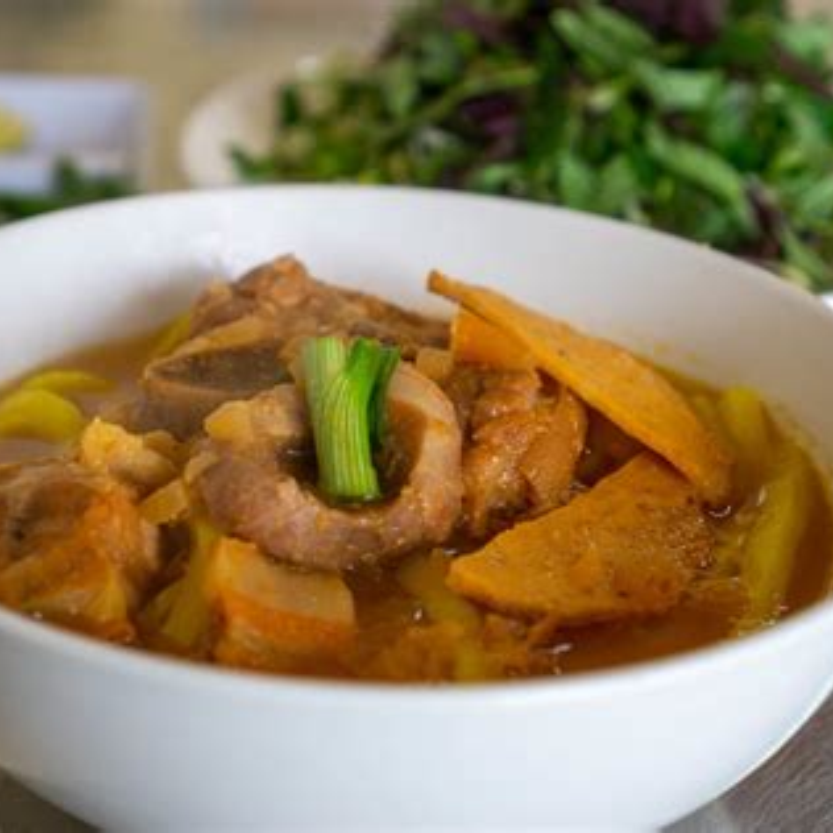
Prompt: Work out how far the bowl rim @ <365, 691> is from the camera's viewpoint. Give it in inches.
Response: 16 in.

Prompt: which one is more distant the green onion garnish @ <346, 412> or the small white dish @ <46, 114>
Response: The small white dish.

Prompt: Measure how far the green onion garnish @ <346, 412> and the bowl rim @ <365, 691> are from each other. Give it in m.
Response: 0.09 m.

